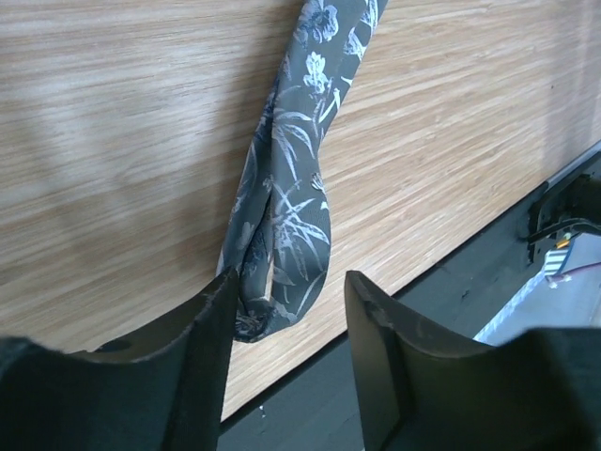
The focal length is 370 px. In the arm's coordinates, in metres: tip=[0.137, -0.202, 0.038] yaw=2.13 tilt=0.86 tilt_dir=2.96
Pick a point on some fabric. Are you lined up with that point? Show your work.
Fabric: pixel (280, 213)
Where the gripper would land, going straight down: (293, 272)
Error right in the image ≈ -0.012 m
Error up in the image ≈ 0.029 m
Image right, in the arm's axes = (cos(yaw), sin(yaw)) = (cos(2.13), sin(2.13)) = (-0.531, 0.848)
Image up, in the arm's axes = (-sin(yaw), cos(yaw)) = (-0.848, -0.531)
Move = error right * image right + error up * image up = -0.012 * (-0.531, 0.848) + 0.029 * (-0.848, -0.531) = (-0.018, -0.026) m
Goal = tip + move = (0.137, -0.202) + (-0.018, -0.026) = (0.119, -0.228) m
Distance to move = sqrt((-0.018)^2 + (-0.026)^2) = 0.032 m
Lined up (within 0.02 m)? 0.032 >= 0.02, so no
